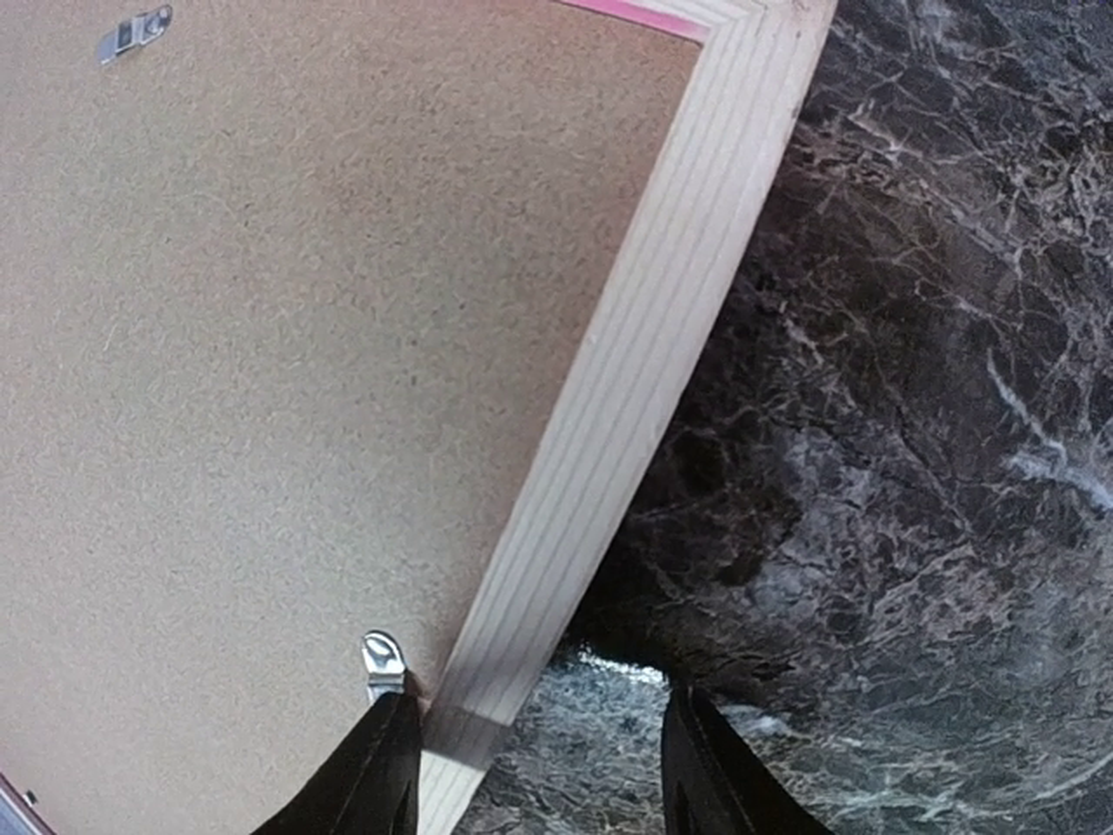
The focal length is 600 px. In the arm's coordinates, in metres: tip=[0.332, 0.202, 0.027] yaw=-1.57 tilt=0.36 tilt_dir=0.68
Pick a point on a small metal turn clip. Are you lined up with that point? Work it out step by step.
Small metal turn clip: at (385, 661)
Where the gripper would land: (561, 673)
Gap right in the picture: about -0.034 m
Gap up in the picture: about 0.002 m
Picture right, in the arm's axes = (cos(yaw), sin(yaw)) = (cos(-1.57), sin(-1.57)) = (0.001, -1.000)
Picture up, in the arm's axes = (-sin(yaw), cos(yaw)) = (1.000, 0.001)
Move = gap right * picture right + gap up * picture up = -0.034 * (0.001, -1.000) + 0.002 * (1.000, 0.001) = (0.002, 0.034) m
Goal = tip + move = (0.332, 0.202) + (0.002, 0.034) = (0.334, 0.236) m
Length of the move = sqrt(0.002^2 + 0.034^2) = 0.034 m
Lined up (within 0.02 m)? 0.034 >= 0.02, so no
